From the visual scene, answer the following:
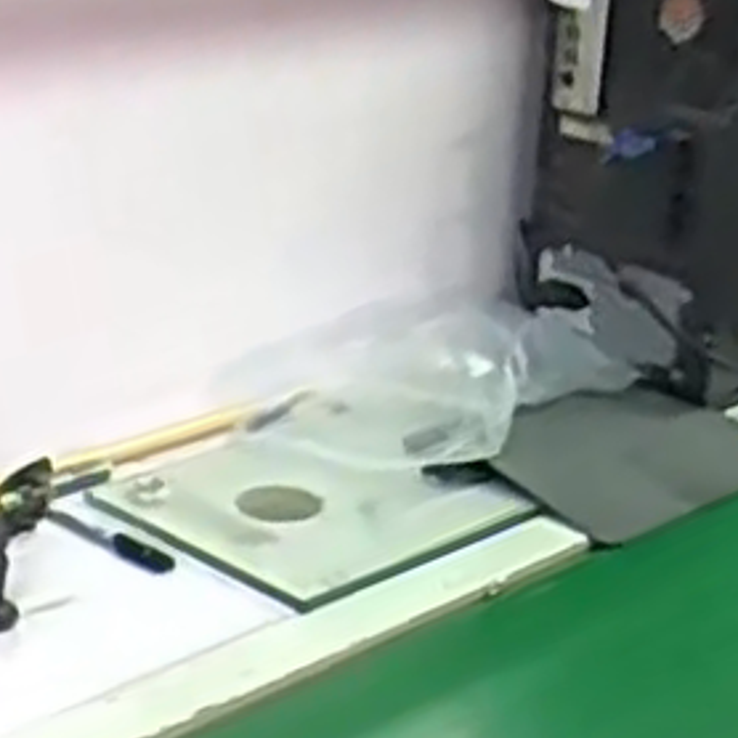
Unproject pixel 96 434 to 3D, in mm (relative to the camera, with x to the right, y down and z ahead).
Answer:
(-180, 44, 1133)

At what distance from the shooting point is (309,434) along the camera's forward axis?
1.24m

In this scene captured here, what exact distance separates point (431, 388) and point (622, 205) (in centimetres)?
24.3

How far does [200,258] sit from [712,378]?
1.327 ft

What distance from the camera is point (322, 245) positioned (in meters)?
1.26

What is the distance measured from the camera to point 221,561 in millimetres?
1017

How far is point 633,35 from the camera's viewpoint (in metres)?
1.27

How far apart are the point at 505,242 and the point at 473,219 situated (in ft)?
0.11

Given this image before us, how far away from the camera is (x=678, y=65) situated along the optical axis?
1.27m

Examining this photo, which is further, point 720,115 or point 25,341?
point 720,115

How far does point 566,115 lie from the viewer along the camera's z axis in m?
1.33

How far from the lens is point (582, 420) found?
47.09 inches

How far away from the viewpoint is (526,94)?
1348 millimetres

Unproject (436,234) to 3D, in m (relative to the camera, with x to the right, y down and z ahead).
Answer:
(0.053, -0.105, 1.354)

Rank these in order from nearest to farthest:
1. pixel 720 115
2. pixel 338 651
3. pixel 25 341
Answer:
1. pixel 338 651
2. pixel 25 341
3. pixel 720 115

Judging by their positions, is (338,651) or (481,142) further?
(481,142)

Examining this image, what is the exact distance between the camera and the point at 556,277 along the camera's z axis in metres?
1.36

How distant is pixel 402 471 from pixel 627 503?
0.16 meters

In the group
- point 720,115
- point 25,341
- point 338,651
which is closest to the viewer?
point 338,651

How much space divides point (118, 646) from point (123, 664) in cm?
1.9

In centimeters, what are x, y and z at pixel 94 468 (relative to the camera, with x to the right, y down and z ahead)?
(-18.3, 6.7, 113.4)

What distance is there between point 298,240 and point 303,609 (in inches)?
14.09
